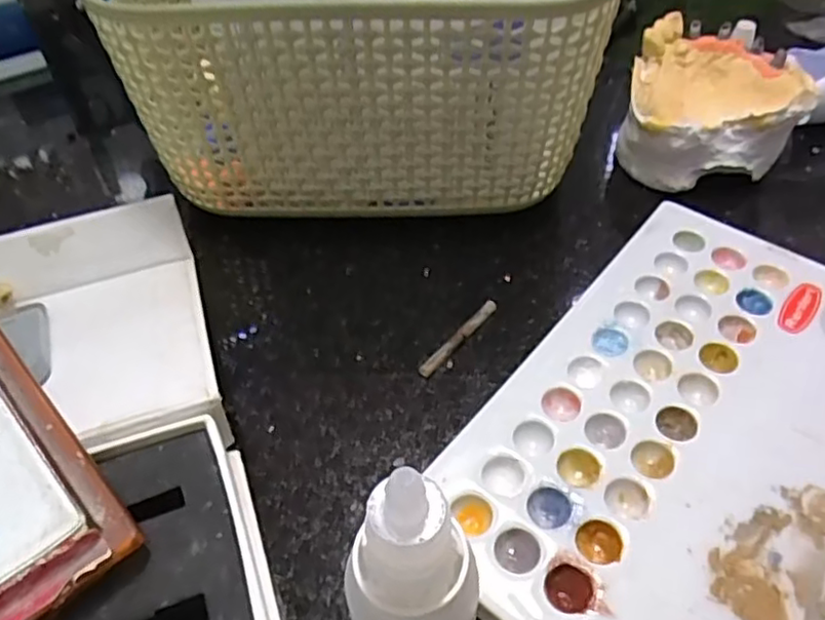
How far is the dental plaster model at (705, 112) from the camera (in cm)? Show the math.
Endpoints: (642, 38), (816, 105)
True size: about 7.2 cm
Size in pixels = sqrt((816 - 642)^2 + (105 - 38)^2) = 186 px
Focal length: about 660 px
Depth = focal length * true size / size in pixels = 660 * 7.2 / 186 = 25.5 cm
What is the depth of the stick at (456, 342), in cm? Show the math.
Endpoints: (421, 375), (495, 302)
True size: about 3.3 cm
Size in pixels = sqrt((495 - 421)^2 + (375 - 302)^2) = 104 px
Depth = focal length * true size / size in pixels = 660 * 3.3 / 104 = 20.9 cm
